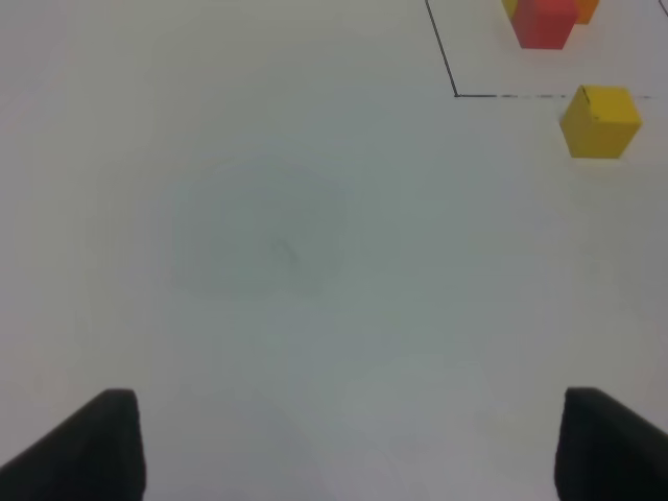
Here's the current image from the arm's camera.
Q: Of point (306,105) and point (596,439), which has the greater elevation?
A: point (596,439)
